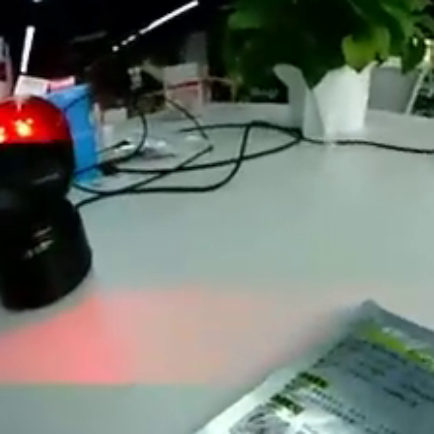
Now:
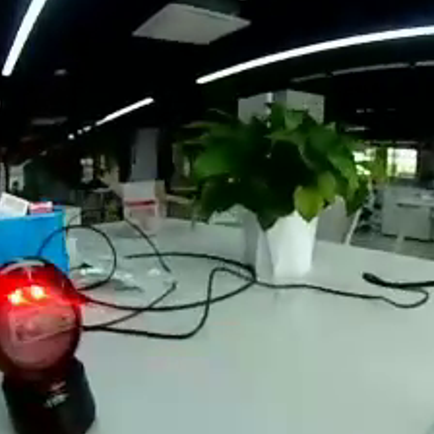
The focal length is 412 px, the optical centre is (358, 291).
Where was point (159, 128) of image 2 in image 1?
[207, 31]
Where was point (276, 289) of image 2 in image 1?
[322, 145]
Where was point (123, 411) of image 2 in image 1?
[129, 262]
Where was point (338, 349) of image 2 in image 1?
[390, 195]
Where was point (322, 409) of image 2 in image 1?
[366, 251]
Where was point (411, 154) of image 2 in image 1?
out of view
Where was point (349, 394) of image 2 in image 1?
[402, 237]
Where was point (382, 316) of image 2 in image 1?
out of view
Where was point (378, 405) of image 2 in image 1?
out of view
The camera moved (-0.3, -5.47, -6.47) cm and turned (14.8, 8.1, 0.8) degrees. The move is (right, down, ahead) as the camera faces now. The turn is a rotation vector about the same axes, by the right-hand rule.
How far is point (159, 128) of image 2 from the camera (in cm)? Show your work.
Same point in image 1: (207, 31)
Lens distortion: too large to triangulate
Depth ≈ 519.9 cm
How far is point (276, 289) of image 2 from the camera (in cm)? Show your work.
Same point in image 1: (322, 145)
Lens distortion: too large to triangulate
Depth ≈ 65.8 cm
